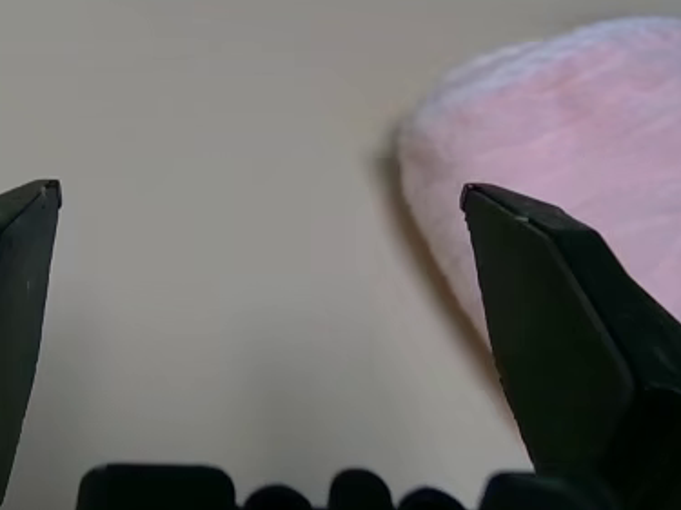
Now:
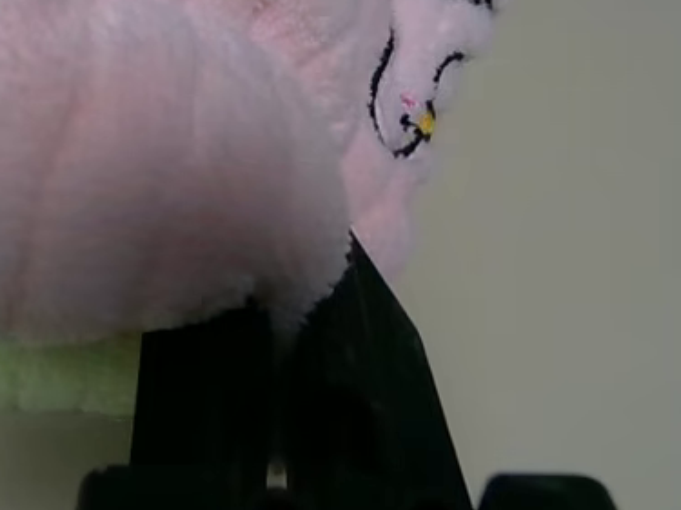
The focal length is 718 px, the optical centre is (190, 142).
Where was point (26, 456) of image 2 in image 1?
out of view
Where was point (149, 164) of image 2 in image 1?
out of view
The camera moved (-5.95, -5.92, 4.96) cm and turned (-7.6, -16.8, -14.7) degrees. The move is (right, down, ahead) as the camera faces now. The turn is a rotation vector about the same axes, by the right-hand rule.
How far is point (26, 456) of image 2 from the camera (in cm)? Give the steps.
Same point in image 1: out of view, so can't triangulate
Depth by eye ~ 15.7 cm
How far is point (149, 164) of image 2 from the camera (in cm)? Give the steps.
Same point in image 1: out of view, so can't triangulate
Depth by eye ~ 7.5 cm
